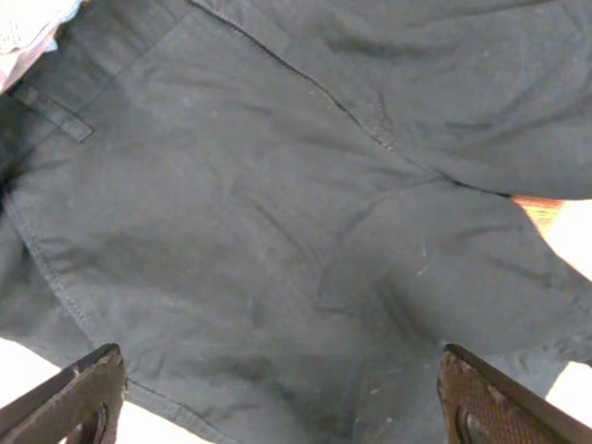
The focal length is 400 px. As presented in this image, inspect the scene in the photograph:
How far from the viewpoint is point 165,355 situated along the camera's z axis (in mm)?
260

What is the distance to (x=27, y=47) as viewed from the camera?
0.179 m

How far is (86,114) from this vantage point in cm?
24.2

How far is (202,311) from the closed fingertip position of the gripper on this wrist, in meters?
0.185

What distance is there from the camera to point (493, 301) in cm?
36.0

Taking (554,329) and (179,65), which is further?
(554,329)

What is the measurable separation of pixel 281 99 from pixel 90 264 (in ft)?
0.557

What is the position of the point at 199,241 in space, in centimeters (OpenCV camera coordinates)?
(-6.5, 1.3, 26.7)

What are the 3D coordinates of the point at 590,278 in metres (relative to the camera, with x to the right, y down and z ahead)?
(0.295, 0.056, 0.405)

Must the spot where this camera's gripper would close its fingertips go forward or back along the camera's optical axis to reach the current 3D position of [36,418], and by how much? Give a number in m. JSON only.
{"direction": "back", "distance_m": 0.034}

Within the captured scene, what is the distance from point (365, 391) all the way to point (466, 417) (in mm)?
249

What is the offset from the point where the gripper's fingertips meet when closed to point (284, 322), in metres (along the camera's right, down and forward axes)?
(-0.005, 0.039, 0.194)

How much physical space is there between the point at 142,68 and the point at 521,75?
0.330 meters

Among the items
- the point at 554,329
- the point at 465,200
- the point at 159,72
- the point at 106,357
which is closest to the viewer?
the point at 106,357

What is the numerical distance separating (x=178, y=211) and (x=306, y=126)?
0.111 m

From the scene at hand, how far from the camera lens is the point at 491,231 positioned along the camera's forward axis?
35.8 centimetres

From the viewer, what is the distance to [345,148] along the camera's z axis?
30.6 centimetres

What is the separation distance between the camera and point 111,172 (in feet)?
0.813

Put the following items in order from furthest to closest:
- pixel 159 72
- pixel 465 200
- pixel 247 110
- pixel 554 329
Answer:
pixel 554 329
pixel 465 200
pixel 247 110
pixel 159 72

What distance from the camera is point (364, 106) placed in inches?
12.31

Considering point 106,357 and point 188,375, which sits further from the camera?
point 188,375

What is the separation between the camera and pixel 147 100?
0.838 ft

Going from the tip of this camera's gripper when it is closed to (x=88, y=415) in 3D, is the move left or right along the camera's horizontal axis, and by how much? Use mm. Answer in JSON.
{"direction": "left", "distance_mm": 38}

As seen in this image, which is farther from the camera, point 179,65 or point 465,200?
point 465,200

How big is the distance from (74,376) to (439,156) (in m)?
0.321

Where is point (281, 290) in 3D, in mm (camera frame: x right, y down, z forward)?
(-10, 49, 289)

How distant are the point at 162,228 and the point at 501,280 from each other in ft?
0.968
